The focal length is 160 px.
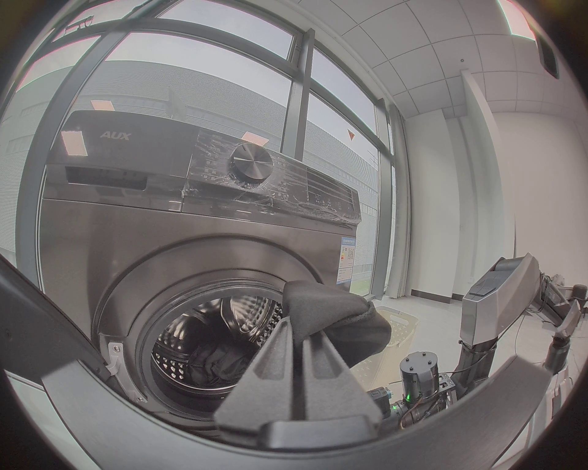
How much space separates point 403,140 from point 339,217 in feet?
8.426

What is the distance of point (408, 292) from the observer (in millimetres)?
1861

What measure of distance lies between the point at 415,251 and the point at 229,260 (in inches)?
95.19

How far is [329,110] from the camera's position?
1.245 metres

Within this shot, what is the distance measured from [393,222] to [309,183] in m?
2.093

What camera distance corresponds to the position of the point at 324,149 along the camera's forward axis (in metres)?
1.199

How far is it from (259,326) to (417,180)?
257.9 centimetres

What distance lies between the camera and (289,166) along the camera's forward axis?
10.02 inches

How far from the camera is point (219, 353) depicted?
0.333 m

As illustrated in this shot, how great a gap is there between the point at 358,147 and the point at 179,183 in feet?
6.047

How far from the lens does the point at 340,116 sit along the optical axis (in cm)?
134.2

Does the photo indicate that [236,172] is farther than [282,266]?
No

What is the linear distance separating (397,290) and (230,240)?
7.287 feet

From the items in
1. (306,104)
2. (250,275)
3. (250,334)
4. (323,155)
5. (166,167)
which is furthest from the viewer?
(323,155)

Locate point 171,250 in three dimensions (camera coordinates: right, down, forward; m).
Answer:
(-0.144, 0.020, 0.161)

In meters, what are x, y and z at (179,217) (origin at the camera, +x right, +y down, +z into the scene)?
(-0.133, -0.019, 0.161)

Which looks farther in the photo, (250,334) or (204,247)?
(250,334)

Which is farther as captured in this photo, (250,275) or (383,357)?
(383,357)

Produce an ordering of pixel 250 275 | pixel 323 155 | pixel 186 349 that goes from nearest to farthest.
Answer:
1. pixel 250 275
2. pixel 186 349
3. pixel 323 155

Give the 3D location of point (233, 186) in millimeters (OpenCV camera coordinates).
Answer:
(-76, -61, 191)

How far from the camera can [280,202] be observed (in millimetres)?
236

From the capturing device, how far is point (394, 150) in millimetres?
1901

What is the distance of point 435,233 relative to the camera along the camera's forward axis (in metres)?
1.674
